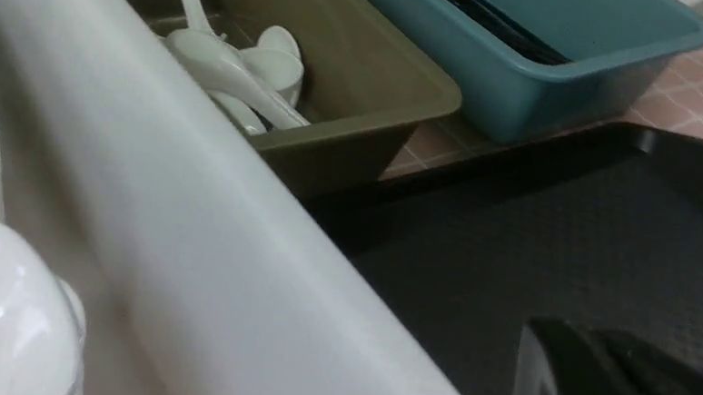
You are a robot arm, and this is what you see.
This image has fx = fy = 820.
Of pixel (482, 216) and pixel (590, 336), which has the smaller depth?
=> pixel (590, 336)
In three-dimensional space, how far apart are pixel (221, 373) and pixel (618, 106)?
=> 0.467 m
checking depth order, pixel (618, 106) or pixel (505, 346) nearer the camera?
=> pixel (505, 346)
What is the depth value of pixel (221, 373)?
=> 0.351 m
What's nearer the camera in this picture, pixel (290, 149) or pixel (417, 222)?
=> pixel (290, 149)
